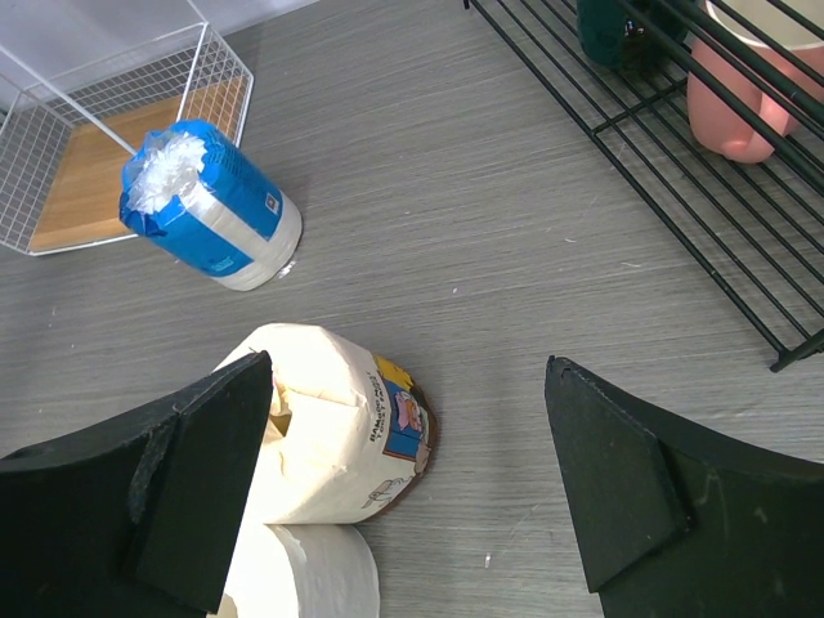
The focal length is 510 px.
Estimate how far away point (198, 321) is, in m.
0.488
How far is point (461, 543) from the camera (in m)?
0.333
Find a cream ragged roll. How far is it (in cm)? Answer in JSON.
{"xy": [350, 437], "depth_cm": 26.6}
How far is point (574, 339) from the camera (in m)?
0.354
